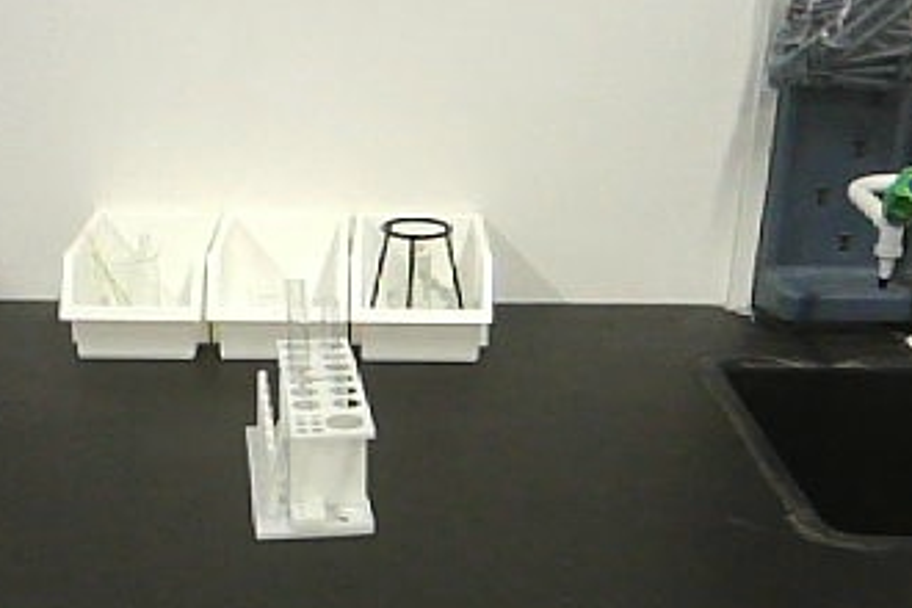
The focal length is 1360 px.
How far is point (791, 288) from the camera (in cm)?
159.9
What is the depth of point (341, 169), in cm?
162.4
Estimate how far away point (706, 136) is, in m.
1.591
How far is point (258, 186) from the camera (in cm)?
164.4
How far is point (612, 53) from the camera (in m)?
1.569
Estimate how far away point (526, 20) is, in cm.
155.8
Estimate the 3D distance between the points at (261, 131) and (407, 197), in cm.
19.2
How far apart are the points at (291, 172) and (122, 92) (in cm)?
21.9
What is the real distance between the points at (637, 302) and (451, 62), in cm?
37.0
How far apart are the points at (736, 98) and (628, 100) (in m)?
0.125
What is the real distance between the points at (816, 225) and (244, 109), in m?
0.695
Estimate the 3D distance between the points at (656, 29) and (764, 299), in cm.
33.7
